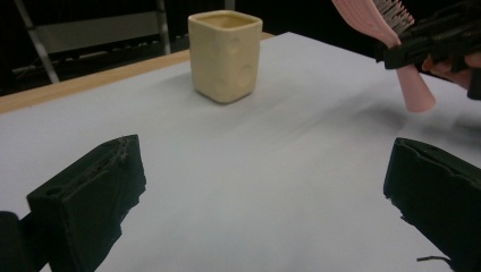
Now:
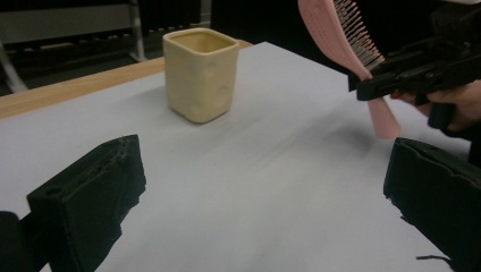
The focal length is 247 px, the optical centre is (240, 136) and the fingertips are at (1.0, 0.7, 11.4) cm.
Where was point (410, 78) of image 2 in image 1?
[444, 40]
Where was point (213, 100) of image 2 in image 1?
[237, 78]
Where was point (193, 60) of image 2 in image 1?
[216, 37]
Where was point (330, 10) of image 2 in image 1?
out of view
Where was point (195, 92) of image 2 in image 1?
[219, 70]
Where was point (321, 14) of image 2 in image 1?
out of view
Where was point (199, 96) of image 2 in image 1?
[223, 74]
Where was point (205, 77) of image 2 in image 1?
[229, 54]
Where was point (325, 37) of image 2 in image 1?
[349, 5]
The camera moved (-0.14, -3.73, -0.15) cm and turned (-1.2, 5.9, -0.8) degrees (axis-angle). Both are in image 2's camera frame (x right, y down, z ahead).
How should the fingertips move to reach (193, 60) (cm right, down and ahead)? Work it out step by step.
Match in image 1: (216, 37)
Lens distortion: small
Corrected for the turn = (216, 37) rotated by (1.2, -5.9, 0.8) degrees = (191, 29)
Parallax in y = 29 - 60 = -31 px
Pixels from centre = 29 - 136 = -107 px
Depth = (focal length · move down - pixels from centre · move ahead) / parallax = (247 · (-3.73) - (-107) · (-0.15)) / (-31) = (-921.31 - 16.05) / (-31) = -937.36 / (-31) = 30.2 cm
Right of the camera = (x - centre x) · depth / focal length = (193 - 240) · 30.2 / 247 = -5.7 cm
Down from the camera = (y - centre y) · depth / focal length = (60 - 136) · 30.2 / 247 = -9.3 cm
Offset = (right, down, depth) - fingertips = (-5.7, -9.3, 30.2) - (1.0, 0.7, 11.4) = (-6.7, -10.0, 18.8) cm
Is that point where the fingertips would close? no
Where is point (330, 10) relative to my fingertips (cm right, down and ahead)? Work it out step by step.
Match in image 1: out of view, so can't triangulate
Estimated depth ≈ 22.3 cm
Right of the camera = (x - centre x) · depth / focal length = (330 - 240) · 22.3 / 247 = 8.1 cm
Down from the camera = (y - centre y) · depth / focal length = (10 - 136) · 22.3 / 247 = -11.4 cm
Offset = (right, down, depth) - fingertips = (8.1, -11.4, 22.3) - (1.0, 0.7, 11.4) = (7.1, -12.1, 10.9) cm
Is that point where the fingertips would close? no
